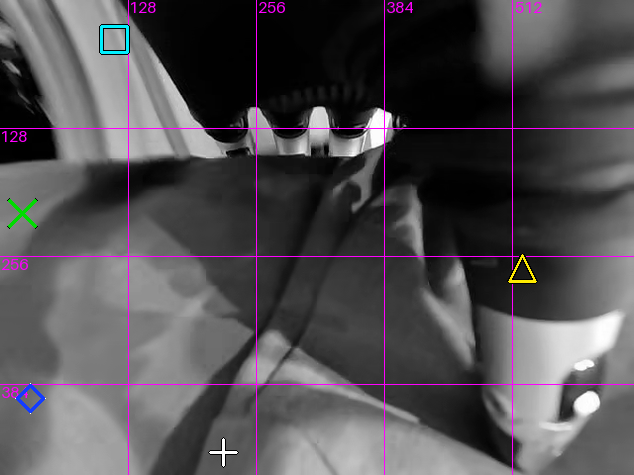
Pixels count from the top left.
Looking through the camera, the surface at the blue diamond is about 9.1 centimeters away.
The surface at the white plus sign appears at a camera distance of 8.1 centimeters.
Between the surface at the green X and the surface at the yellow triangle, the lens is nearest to the surface at the yellow triangle.
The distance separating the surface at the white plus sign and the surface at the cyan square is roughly 27.7 centimeters.
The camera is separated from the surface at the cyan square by 22.0 centimeters.
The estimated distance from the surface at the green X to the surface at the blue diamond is 7.1 centimeters.
